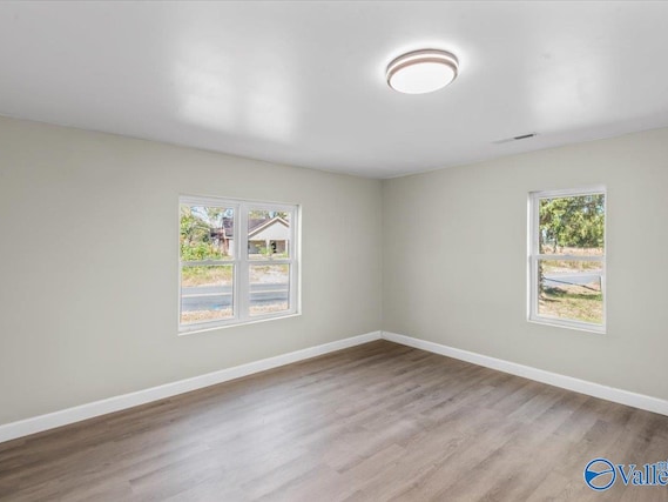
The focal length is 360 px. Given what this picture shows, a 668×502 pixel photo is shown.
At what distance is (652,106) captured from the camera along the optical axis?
2.70 m

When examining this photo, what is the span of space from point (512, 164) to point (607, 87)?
1.82 m

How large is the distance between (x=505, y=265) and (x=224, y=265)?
10.8 feet

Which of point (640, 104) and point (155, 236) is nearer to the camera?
point (640, 104)

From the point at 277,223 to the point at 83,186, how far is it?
6.90ft

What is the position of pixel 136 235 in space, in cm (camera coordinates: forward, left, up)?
(339, 188, 15)

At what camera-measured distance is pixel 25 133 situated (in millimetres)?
2842

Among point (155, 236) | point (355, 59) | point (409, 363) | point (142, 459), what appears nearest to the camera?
point (355, 59)

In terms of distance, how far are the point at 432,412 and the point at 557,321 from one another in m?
1.84

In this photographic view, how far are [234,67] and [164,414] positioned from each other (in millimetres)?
2906

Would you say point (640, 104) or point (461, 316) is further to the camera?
point (461, 316)

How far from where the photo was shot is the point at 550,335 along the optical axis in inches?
153

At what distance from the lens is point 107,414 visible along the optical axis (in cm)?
316

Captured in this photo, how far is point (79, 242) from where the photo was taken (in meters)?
3.08

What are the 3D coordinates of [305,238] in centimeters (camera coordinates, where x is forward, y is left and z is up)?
(475, 38, 17)

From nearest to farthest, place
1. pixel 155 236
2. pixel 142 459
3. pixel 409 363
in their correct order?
pixel 142 459 < pixel 155 236 < pixel 409 363

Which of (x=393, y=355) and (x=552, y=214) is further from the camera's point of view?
(x=393, y=355)

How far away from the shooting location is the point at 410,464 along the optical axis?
2.46 meters

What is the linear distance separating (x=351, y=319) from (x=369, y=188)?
200 centimetres

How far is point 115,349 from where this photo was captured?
326 cm

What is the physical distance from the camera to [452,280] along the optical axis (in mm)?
4773

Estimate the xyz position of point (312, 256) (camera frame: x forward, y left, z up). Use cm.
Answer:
(484, 29, -8)

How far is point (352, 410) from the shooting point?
3248mm
